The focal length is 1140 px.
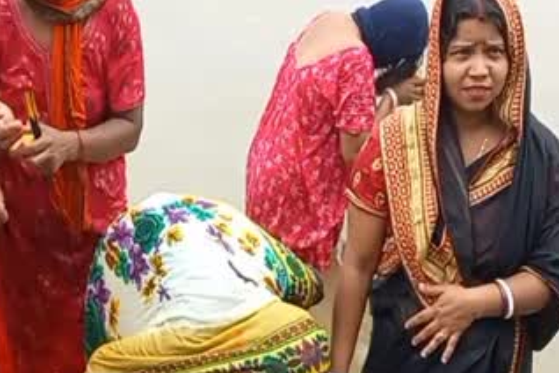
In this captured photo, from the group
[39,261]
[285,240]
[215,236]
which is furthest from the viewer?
[285,240]

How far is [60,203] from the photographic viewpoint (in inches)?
116

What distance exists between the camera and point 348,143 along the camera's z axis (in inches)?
148

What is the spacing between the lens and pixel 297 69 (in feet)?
12.5

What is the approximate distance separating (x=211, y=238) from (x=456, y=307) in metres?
0.56

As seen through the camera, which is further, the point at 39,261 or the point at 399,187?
the point at 39,261

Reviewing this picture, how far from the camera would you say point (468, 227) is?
99.1 inches

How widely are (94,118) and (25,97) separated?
18cm

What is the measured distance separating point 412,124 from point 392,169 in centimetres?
11

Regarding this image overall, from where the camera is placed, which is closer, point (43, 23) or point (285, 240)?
point (43, 23)

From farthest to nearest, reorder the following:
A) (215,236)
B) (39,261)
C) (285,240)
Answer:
(285,240) → (39,261) → (215,236)

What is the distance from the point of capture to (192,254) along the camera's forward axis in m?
2.40

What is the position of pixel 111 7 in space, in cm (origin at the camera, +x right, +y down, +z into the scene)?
(-42, -44, 285)

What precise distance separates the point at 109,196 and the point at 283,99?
1050 millimetres

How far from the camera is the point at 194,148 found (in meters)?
5.20

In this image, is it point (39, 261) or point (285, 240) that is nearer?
point (39, 261)

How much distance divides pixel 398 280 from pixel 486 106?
460mm

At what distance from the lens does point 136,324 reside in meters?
2.46

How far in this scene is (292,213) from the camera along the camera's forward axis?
398cm

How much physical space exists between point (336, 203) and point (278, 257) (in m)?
1.48

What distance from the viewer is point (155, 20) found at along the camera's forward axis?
20.9 ft

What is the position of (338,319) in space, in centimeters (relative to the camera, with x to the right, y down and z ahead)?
(14, 31, 269)

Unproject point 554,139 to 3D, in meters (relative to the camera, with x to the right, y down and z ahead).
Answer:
(0.61, -0.10, 2.62)
